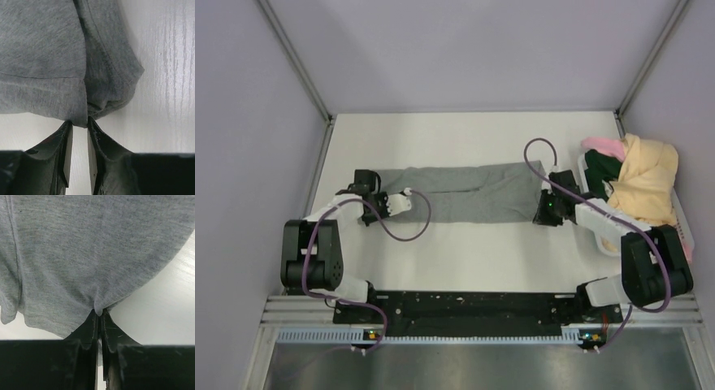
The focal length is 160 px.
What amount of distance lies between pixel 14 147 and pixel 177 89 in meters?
0.210

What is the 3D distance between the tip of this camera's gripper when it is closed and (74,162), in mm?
79

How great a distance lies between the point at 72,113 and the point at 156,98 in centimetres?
7.3

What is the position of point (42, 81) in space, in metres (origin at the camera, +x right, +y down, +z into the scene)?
(-0.047, -0.013, 0.133)

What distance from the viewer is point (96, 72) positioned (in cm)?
13.1

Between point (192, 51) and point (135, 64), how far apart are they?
1.59 inches

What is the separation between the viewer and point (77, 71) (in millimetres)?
127

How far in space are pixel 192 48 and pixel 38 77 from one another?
0.398 ft

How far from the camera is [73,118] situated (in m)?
0.134

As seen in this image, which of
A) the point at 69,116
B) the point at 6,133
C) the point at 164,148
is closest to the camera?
the point at 69,116

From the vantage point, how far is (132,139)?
6.45 inches

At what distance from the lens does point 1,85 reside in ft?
0.463

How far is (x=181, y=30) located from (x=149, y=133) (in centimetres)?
9.2

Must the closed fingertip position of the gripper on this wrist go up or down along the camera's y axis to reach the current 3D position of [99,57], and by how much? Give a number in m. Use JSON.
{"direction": "up", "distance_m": 0.053}

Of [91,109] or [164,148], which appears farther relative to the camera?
[164,148]

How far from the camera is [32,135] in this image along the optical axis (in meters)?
0.193

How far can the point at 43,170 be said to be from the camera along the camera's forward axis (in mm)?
44

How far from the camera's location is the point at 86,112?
131 millimetres

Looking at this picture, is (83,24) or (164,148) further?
(164,148)

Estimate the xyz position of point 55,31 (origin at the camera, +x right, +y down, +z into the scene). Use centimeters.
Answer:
(-3.3, -5.1, 11.9)

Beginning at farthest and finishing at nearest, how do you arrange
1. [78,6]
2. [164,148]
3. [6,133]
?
[6,133] → [164,148] → [78,6]

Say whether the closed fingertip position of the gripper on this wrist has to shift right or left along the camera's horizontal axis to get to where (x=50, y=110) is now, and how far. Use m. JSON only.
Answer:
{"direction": "left", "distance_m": 0.026}

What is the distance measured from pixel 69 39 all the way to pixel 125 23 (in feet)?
0.143

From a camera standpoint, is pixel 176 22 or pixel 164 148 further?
pixel 164 148

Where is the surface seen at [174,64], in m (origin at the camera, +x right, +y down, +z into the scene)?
(0.058, -0.026, 0.126)

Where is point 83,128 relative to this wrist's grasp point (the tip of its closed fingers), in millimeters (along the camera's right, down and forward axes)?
(1, 13, 23)

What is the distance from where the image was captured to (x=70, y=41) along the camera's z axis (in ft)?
0.398
